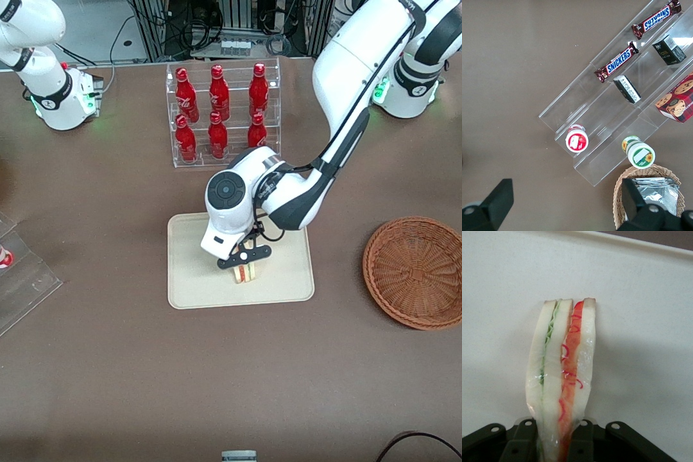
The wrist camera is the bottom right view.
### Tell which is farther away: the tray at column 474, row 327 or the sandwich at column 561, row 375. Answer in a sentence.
When the tray at column 474, row 327 and the sandwich at column 561, row 375 are compared by camera distance, the farther is the tray.

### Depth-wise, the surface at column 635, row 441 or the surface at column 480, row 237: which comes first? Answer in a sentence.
Looking at the surface at column 635, row 441 and the surface at column 480, row 237, the camera sits closer to the surface at column 635, row 441.

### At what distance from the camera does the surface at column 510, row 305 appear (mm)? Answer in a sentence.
By my estimate, the surface at column 510, row 305 is 188 mm from the camera.

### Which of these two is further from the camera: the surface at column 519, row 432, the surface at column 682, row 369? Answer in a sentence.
Checking the surface at column 519, row 432 against the surface at column 682, row 369, the farther from the camera turns out to be the surface at column 682, row 369.

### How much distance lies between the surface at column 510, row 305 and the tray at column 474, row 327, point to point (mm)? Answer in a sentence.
The distance separating the surface at column 510, row 305 and the tray at column 474, row 327 is roughly 47 mm.

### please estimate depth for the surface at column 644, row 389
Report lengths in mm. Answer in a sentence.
Along the camera's viewing axis, the surface at column 644, row 389 is 201 mm out.

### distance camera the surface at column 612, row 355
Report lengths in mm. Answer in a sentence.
The depth at the surface at column 612, row 355 is 195 mm.

